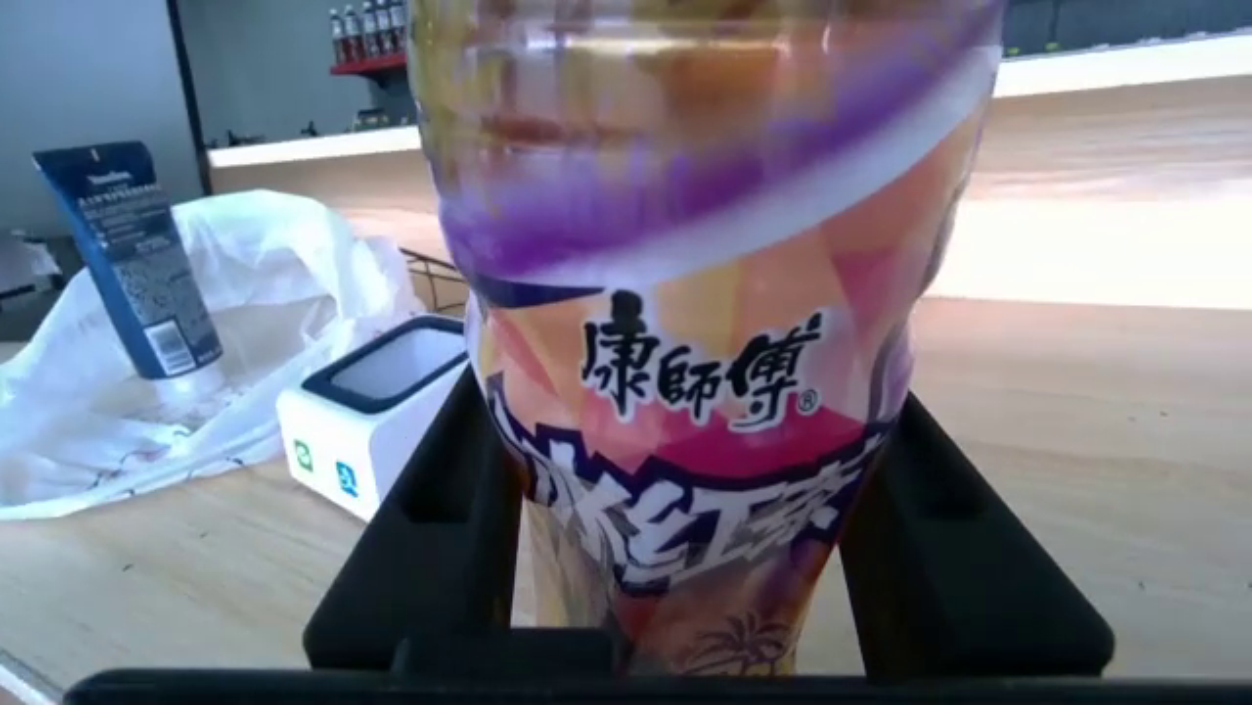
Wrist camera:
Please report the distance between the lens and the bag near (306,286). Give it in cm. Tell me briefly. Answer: Looks like 58.4 centimetres.
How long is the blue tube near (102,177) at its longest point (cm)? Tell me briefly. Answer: Around 17.0 centimetres long.
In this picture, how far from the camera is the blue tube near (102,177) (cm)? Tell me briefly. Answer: 44.5 centimetres from the camera.
